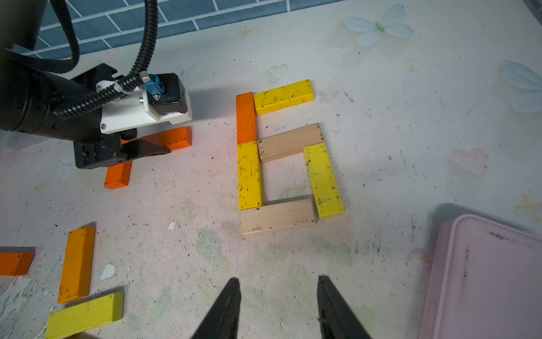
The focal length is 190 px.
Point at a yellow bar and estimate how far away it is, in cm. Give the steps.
Location: (284, 97)
Endpoints: (255, 105), (312, 89)
Span in pixels = sqrt((312 - 255)**2 + (105 - 89)**2) = 59 px
Real span ~ 9.0 cm
Distance from the camera = focal length * real span / span in pixels = 190 * 9.0 / 59 = 29.0 cm
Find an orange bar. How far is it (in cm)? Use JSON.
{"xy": [80, 247], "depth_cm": 26.4}
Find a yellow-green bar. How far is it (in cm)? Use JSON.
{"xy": [94, 313], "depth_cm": 22.7}
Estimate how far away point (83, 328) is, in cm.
22.3
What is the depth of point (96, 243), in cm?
27.9
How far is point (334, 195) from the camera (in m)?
0.227
